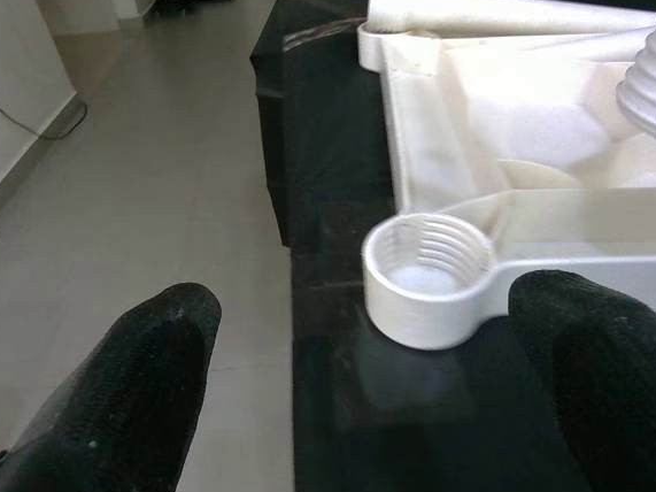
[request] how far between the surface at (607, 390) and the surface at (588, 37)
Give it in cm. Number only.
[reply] 42.9
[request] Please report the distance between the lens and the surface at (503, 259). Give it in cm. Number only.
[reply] 22.9
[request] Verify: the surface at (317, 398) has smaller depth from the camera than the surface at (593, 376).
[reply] no
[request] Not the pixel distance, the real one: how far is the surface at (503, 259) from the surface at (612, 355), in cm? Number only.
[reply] 16.7
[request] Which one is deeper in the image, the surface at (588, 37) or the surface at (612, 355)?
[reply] surface at (588, 37)
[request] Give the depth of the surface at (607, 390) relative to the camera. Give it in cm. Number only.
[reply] 6.9
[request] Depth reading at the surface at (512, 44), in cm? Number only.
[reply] 41.0
